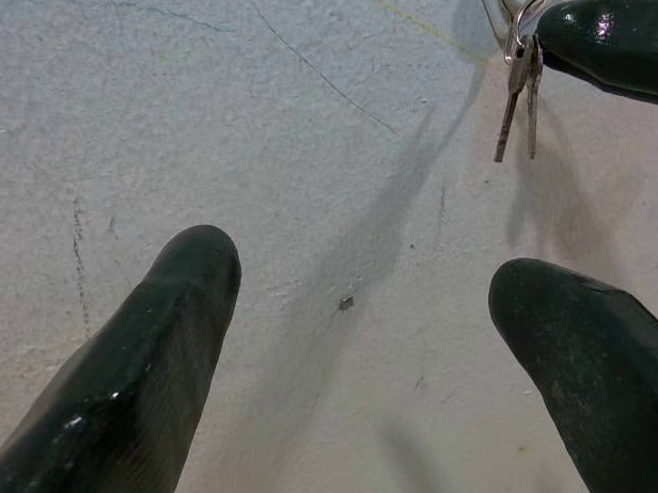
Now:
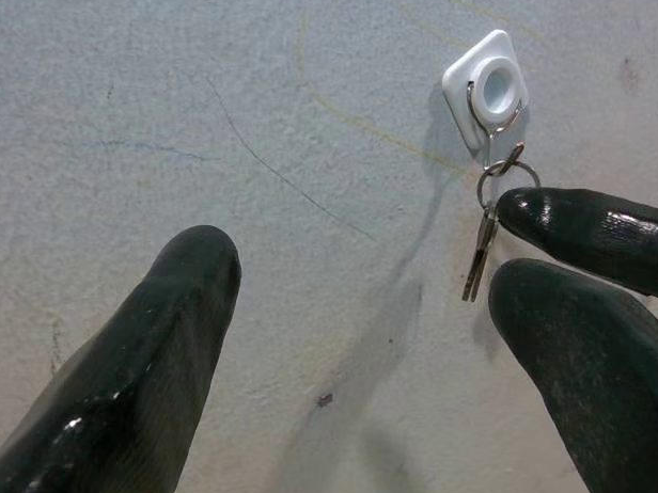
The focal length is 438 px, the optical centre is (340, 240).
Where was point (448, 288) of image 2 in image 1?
[472, 194]
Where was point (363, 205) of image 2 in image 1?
[385, 95]
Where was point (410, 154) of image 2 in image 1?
[435, 41]
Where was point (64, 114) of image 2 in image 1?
out of view
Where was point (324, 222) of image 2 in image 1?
[344, 111]
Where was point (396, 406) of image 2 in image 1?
[418, 313]
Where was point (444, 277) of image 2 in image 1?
[469, 181]
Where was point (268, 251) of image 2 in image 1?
[287, 138]
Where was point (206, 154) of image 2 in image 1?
[221, 25]
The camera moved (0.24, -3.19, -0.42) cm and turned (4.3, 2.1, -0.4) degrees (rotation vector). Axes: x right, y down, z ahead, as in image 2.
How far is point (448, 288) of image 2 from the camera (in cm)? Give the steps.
Match in image 1: (472, 194)
Lens distortion: small
With the camera's turn undone = (472, 194) rotated by (-4.3, -2.1, 0.4) degrees = (454, 228)
Disparity in y = 228 - 288 = -60 px
Pixels from centre = 228 - 240 = -12 px
Depth = (focal length * move down - pixels from centre * move ahead) / disparity = (438 * (-3.19) - (-12) * (-0.42)) / (-60) = (-1397.22 - 5.04) / (-60) = -1402.26 / (-60) = 23.4 cm
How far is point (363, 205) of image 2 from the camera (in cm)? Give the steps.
Match in image 1: (385, 95)
Lens distortion: small
With the camera's turn undone = (385, 95) rotated by (-4.3, -2.1, 0.4) degrees = (369, 131)
Disparity in y = 131 - 205 = -74 px
Pixels from centre = 131 - 240 = -109 px
Depth = (focal length * move down - pixels from centre * move ahead) / disparity = (438 * (-3.19) - (-109) * (-0.42)) / (-74) = (-1397.22 - 45.78) / (-74) = -1443 / (-74) = 19.5 cm
